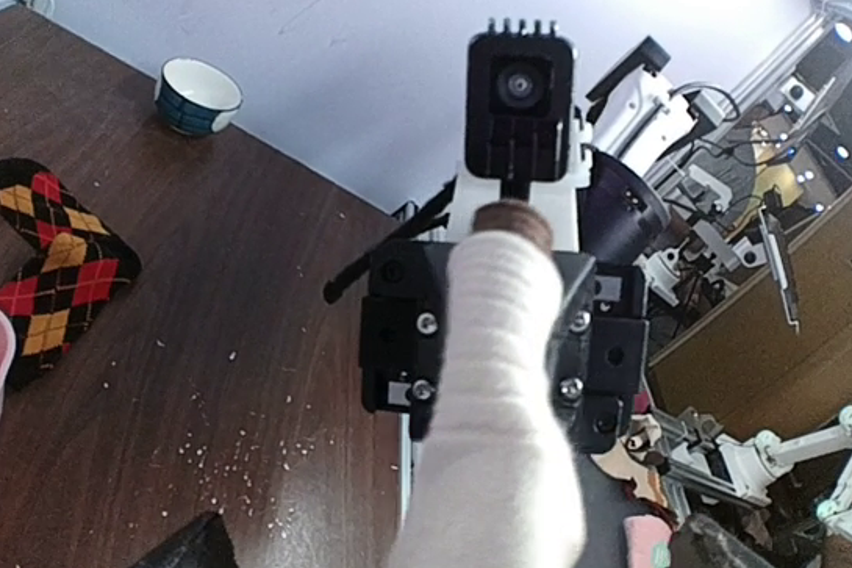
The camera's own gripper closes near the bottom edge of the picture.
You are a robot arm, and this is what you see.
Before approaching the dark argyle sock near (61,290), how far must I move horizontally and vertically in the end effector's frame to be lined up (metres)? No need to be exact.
left 0.32 m, then down 0.06 m
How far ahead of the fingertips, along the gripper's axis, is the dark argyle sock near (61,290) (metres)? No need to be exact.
~0.25 m
